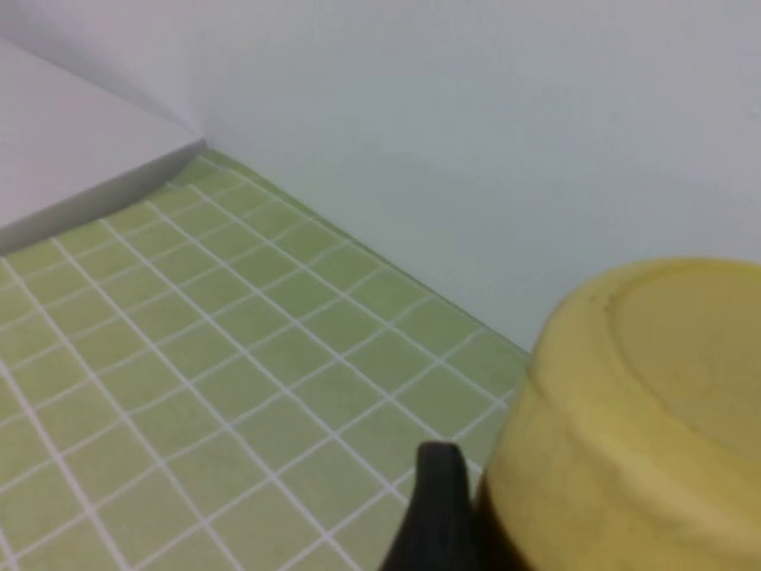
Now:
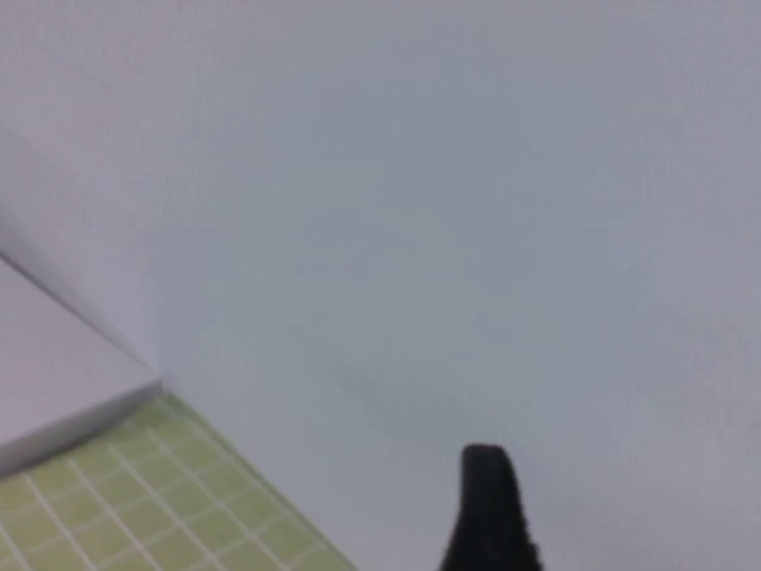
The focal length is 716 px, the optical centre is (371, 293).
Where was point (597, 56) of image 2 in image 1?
out of view
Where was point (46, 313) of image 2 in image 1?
[75, 87]
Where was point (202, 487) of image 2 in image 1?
[247, 228]
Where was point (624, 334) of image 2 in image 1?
out of view
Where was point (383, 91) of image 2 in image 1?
out of view
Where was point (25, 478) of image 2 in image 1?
[53, 241]
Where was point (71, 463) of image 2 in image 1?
[103, 221]
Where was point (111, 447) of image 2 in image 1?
[146, 202]
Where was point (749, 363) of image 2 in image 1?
out of view
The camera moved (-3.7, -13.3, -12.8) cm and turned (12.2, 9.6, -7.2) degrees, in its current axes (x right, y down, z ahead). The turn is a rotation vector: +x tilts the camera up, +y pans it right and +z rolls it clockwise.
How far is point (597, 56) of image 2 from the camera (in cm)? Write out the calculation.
Match in image 1: out of view, so can't triangulate
Estimated depth: about 30.3 cm
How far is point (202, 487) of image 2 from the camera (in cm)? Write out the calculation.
Match in image 1: (247, 228)
Lens distortion: small
Corrected for the turn = (247, 228) rotated by (-12.2, -9.6, 7.2) degrees = (118, 358)
Disparity in y = 358 - 487 = -129 px
Pixels from centre = 358 - 293 = 65 px
Depth = (focal length * move down - pixels from centre * move ahead) / disparity = (716 * (-13.3) - 65 * (-12.8)) / (-129) = (-9522.8 - (-832)) / (-129) = -8690.8 / (-129) = 67.4 cm
